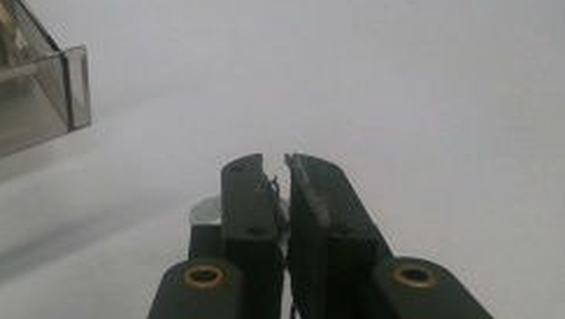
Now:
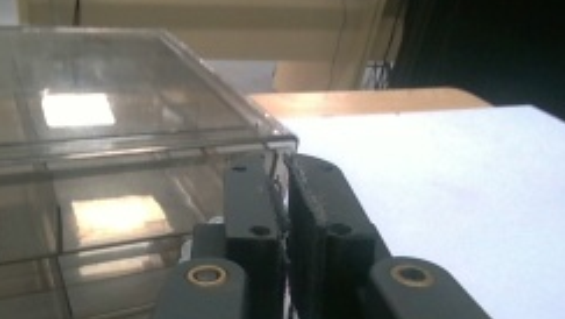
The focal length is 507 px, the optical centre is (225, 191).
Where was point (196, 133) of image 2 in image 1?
out of view
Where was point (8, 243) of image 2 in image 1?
out of view
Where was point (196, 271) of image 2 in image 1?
on the gripper
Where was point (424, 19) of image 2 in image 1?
out of view
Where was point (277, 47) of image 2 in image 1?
out of view
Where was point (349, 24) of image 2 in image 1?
out of view
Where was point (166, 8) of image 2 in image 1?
out of view
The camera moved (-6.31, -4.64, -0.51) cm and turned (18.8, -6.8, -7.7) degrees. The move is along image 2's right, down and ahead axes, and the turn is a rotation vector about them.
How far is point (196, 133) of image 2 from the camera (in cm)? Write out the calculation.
In image 1: out of view, so can't triangulate
Depth by eye ≈ 16.8 cm
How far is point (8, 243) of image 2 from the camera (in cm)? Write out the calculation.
In image 1: out of view, so can't triangulate
Depth by eye ≈ 14.7 cm
